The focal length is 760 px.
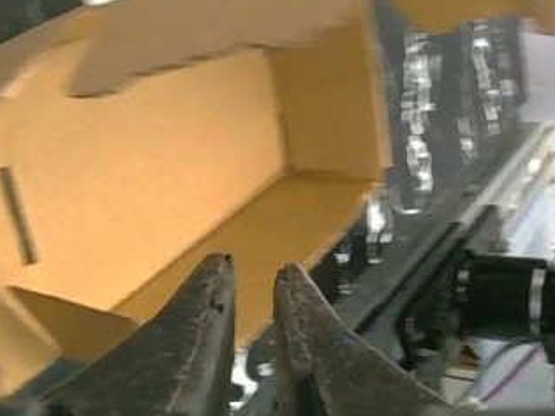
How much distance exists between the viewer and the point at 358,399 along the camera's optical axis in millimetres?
80

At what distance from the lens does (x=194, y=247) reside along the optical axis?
0.301m

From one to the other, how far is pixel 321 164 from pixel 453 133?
240 mm

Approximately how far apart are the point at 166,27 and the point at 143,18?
0.42 inches

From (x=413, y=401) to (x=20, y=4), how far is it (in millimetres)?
205

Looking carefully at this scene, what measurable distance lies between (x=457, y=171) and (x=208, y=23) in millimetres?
466

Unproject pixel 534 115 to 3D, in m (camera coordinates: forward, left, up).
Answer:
(0.787, -0.265, 0.096)

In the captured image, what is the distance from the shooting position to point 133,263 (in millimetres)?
268

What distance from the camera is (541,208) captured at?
0.774m

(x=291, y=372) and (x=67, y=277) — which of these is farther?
(x=67, y=277)

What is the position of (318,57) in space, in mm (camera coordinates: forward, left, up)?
(348, -18, 69)

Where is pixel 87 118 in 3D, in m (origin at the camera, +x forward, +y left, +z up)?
(0.246, 0.062, 0.029)

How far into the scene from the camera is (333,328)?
0.106 metres

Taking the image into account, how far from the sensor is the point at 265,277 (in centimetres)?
28.3

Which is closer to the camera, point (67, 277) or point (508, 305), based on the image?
point (67, 277)

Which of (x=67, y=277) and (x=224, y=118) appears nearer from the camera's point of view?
(x=67, y=277)

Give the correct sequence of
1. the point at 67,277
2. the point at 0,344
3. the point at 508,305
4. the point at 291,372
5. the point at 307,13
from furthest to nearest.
the point at 508,305, the point at 67,277, the point at 0,344, the point at 307,13, the point at 291,372

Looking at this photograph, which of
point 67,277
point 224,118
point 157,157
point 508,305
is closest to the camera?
point 67,277

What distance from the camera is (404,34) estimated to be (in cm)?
49.3

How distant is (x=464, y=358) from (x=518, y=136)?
25.5 centimetres

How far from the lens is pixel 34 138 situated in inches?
8.81

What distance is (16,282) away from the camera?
0.709 feet

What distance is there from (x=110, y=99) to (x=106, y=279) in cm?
6.0
